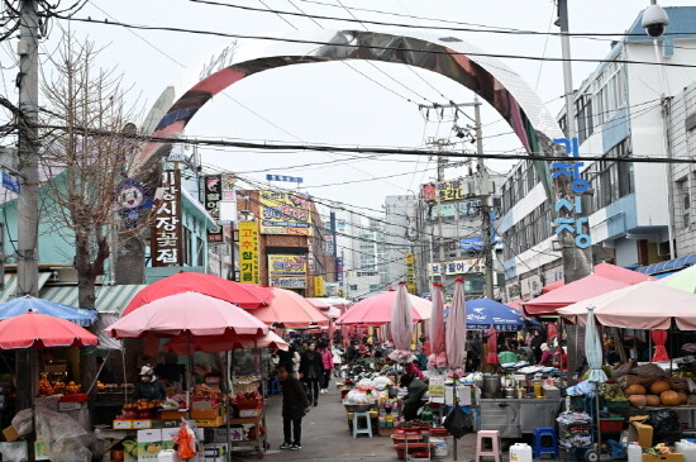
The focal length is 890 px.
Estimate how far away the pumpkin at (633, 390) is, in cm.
1544.5
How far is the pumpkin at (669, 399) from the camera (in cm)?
1516.4
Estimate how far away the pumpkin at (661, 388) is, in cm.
1536.7
